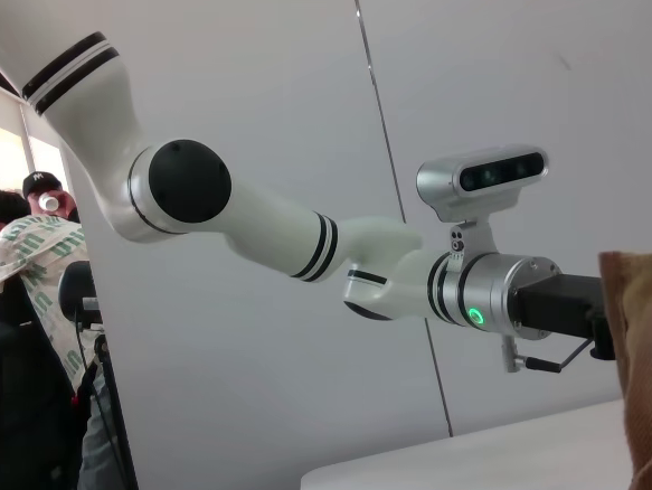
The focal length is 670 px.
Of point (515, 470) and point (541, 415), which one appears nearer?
point (515, 470)

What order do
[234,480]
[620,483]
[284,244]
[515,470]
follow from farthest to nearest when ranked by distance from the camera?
[234,480]
[515,470]
[620,483]
[284,244]

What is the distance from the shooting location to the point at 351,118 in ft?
2.802

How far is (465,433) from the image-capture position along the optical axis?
0.848m

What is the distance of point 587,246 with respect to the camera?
34.09 inches

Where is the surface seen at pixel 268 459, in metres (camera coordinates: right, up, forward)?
(-0.070, -0.263, 0.834)

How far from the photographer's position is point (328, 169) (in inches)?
33.48

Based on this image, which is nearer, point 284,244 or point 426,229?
point 284,244

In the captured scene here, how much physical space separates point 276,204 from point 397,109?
1.300 feet

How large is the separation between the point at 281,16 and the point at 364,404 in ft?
1.627

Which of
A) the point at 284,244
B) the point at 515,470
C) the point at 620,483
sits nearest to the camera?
the point at 284,244

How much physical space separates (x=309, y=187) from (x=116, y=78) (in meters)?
0.413

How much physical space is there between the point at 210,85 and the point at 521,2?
408mm

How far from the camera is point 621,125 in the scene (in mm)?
871

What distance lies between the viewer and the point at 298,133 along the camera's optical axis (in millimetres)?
850

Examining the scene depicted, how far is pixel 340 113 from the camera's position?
2.800 ft

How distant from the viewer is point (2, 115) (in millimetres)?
4577

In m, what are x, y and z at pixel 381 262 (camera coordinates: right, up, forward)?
(0.048, -0.015, 0.580)

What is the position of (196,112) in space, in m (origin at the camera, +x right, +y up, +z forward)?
(-0.160, 0.164, 0.844)

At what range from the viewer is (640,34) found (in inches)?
34.43

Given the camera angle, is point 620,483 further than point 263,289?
No

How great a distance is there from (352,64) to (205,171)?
1.482 feet

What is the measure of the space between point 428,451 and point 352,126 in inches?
15.95
